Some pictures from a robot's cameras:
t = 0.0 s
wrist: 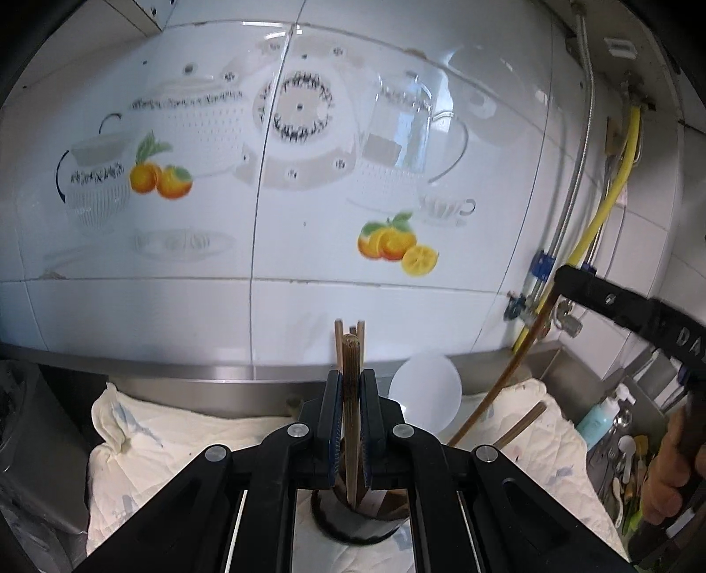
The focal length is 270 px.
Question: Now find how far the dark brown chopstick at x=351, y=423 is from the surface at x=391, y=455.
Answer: ~2.1 inches.

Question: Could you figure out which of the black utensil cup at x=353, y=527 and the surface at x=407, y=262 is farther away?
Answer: The surface at x=407, y=262.

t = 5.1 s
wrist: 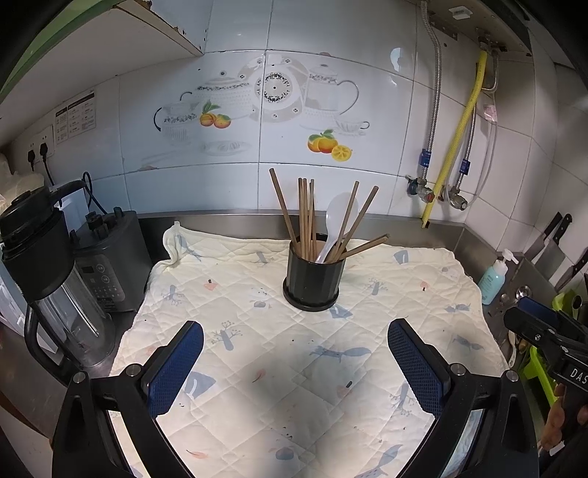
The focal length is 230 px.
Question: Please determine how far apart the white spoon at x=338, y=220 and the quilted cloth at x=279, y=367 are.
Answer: ~11.2 inches.

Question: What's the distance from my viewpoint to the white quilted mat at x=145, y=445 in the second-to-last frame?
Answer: ~9.6 inches.

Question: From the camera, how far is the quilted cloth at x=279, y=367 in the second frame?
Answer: ~12.5 inches.

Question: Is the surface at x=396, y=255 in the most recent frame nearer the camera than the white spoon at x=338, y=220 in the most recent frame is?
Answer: No.

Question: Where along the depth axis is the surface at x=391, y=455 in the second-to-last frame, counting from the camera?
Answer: ~2.9 inches.

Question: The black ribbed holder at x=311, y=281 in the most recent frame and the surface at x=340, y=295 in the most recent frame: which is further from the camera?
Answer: The surface at x=340, y=295 in the most recent frame.

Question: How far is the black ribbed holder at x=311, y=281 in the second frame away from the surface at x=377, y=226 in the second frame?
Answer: ~10.5 inches.

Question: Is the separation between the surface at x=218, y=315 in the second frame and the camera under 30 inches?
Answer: Yes.

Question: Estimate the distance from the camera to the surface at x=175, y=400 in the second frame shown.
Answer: ~9.5 inches.

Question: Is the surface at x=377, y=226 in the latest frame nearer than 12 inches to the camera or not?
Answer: No.

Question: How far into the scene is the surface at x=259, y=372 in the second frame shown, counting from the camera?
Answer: ~12.1 inches.

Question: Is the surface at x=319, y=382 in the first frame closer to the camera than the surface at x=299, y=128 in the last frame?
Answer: Yes.

